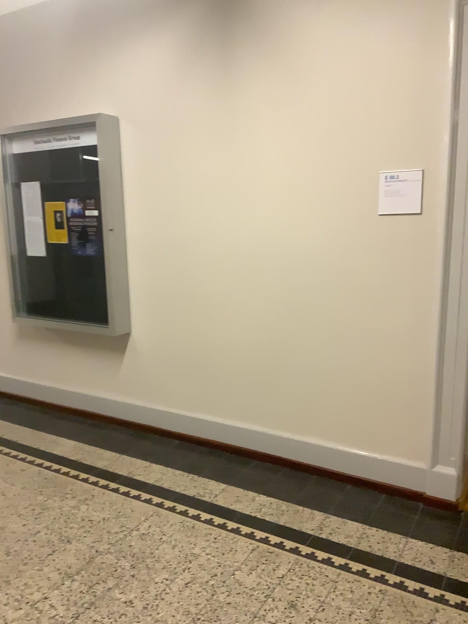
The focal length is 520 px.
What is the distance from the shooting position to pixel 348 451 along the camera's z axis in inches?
119

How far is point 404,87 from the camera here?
2.55 m

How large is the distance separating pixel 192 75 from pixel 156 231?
1.00 meters

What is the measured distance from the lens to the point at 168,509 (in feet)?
9.04

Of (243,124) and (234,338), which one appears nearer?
(243,124)

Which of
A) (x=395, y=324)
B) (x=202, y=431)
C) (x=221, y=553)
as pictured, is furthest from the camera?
(x=202, y=431)

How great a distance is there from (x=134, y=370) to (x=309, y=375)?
1383 millimetres

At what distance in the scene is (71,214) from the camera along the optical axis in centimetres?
380

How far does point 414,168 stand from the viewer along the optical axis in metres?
2.58

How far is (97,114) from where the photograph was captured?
3588 mm

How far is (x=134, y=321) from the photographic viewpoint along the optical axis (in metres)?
3.72

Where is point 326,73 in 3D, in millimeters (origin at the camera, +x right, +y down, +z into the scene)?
(494, -1224, 2742)

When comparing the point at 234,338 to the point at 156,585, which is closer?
the point at 156,585

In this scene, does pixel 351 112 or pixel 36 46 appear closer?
pixel 351 112

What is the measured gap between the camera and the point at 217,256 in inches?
129

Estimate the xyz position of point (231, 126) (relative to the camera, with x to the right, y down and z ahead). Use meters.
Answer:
(-0.01, -1.06, 3.09)

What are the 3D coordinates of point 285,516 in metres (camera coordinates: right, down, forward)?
(0.27, 1.08, 2.66)

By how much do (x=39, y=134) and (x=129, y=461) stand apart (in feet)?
8.00

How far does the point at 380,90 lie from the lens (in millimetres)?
2613

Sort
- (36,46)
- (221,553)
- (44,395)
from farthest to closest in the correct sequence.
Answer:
(44,395)
(36,46)
(221,553)

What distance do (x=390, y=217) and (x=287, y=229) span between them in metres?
0.59

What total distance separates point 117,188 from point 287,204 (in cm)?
130

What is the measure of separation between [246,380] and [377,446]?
885mm
